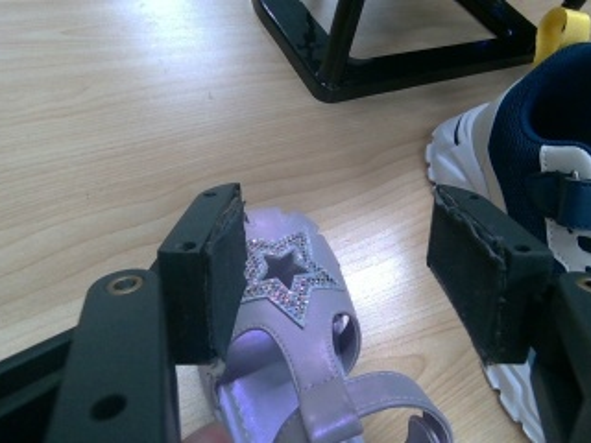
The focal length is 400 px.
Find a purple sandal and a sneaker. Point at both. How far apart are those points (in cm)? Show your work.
Purple sandal: at (300, 340), depth ≈ 13.8 cm
Sneaker: at (542, 150), depth ≈ 18.2 cm
Difference across the image ≈ 13.2 cm
Depth difference = 18.2 − 13.8 = 4.4 cm
Distance = √(difference across the image² + depth difference²) = √(13.2² + 4.4²) = 13.9 cm
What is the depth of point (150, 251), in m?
0.204
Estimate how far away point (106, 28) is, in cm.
29.1
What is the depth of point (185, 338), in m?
0.080
